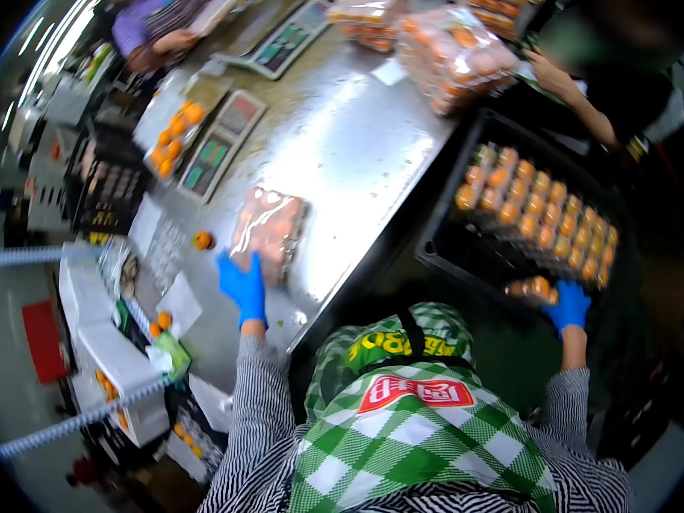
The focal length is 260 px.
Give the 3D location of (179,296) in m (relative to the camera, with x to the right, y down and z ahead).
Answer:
(-0.524, 0.128, 0.718)

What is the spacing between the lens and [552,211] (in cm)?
41.3

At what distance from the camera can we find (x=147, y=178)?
757 mm

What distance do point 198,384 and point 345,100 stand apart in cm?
97.2

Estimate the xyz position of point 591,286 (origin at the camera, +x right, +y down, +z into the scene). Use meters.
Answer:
(0.556, 0.064, 0.380)

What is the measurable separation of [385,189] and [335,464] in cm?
50.6

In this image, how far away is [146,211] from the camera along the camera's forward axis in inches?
30.56

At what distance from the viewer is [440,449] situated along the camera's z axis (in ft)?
0.40

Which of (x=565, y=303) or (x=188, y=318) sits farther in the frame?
(x=188, y=318)

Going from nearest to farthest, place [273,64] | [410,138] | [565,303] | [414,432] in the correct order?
[414,432] → [565,303] → [410,138] → [273,64]

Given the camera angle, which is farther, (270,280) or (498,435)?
(270,280)

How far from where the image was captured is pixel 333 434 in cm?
20.3

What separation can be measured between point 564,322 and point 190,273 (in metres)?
0.95

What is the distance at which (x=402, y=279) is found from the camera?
1733 mm

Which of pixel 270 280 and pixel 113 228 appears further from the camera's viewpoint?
pixel 113 228

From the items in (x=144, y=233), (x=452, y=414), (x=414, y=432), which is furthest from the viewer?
(x=144, y=233)

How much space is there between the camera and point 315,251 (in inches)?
23.35

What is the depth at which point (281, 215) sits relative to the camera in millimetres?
563

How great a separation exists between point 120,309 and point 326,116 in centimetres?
107.6

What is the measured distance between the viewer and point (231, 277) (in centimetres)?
49.7

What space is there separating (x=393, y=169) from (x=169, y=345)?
845 mm

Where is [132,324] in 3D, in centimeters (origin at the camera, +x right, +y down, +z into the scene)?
(-84.9, 26.9, 77.7)

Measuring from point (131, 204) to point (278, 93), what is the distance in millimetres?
696
